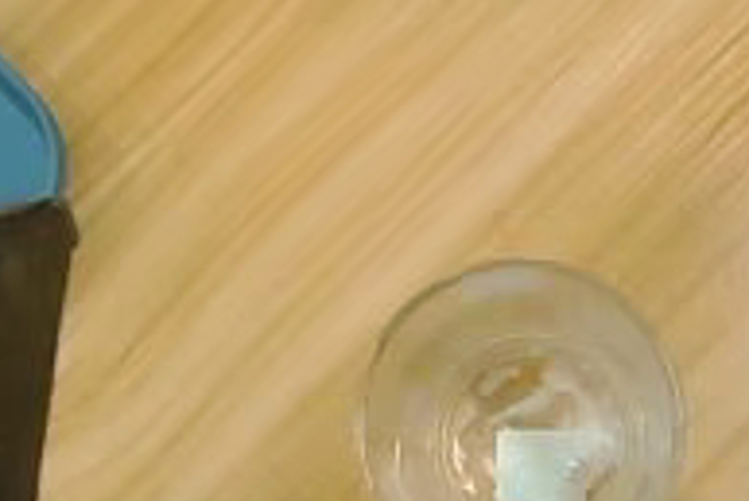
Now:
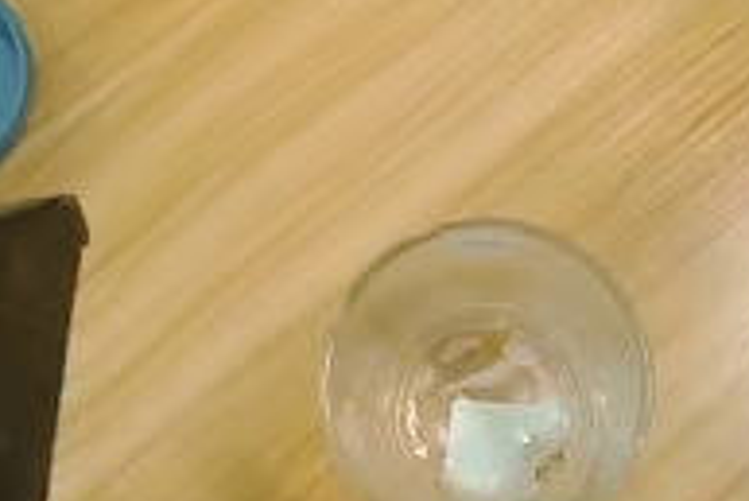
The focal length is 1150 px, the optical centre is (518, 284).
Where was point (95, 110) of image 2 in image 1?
[125, 180]
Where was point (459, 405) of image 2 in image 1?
[504, 436]
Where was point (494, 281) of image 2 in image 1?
[528, 308]
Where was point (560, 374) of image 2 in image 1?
[601, 396]
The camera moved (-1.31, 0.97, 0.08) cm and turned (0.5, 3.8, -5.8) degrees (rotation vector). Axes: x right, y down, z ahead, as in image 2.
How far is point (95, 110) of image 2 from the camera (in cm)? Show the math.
Match in image 1: (125, 180)
Lens distortion: small
Corrected for the turn = (125, 180) rotated by (-0.5, -3.8, 5.8) degrees = (51, 144)
Disparity in x = 51 - 95 = -44 px
Pixels from centre = 51 - 518 = -467 px
Depth = (focal length * move right - pixels from centre * move ahead) / disparity = (1150 * (-1.31) - (-467) * 0.08) / (-44) = (-1506.5 - (-37.36)) / (-44) = -1469.14 / (-44) = 33.4 cm
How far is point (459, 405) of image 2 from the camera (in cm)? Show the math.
Match in image 1: (504, 436)
Lens distortion: small
Corrected for the turn = (504, 436) rotated by (-0.5, -3.8, 5.8) degrees = (412, 441)
Disparity in x = 412 - 459 = -47 px
Pixels from centre = 412 - 518 = -106 px
Depth = (focal length * move right - pixels from centre * move ahead) / disparity = (1150 * (-1.31) - (-106) * 0.08) / (-47) = (-1506.5 - (-8.48)) / (-47) = -1498.02 / (-47) = 31.9 cm
